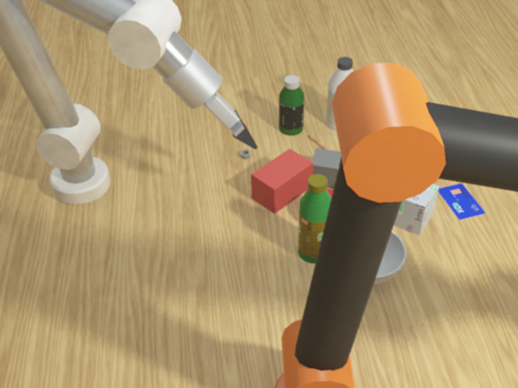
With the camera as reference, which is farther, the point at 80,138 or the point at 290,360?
the point at 80,138

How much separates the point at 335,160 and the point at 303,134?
16.0cm

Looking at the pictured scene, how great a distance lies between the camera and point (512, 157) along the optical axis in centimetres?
60.7

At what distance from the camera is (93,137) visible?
123.4 cm

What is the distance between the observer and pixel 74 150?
118.4cm

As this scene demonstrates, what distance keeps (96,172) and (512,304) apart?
30.10 inches

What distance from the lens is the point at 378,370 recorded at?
100.7 cm

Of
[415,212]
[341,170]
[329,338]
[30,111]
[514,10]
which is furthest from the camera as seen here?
[514,10]

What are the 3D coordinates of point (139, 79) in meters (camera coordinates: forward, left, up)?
(1.574, 0.274, 0.262)

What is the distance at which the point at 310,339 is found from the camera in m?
0.811

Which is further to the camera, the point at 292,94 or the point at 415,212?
the point at 292,94

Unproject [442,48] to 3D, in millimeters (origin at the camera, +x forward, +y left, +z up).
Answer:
(1653, -441, 352)

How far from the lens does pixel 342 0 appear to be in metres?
1.836

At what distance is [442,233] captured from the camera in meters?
1.207

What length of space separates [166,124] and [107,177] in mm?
216

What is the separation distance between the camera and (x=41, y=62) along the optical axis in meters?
1.113

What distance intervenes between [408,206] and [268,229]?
0.809ft
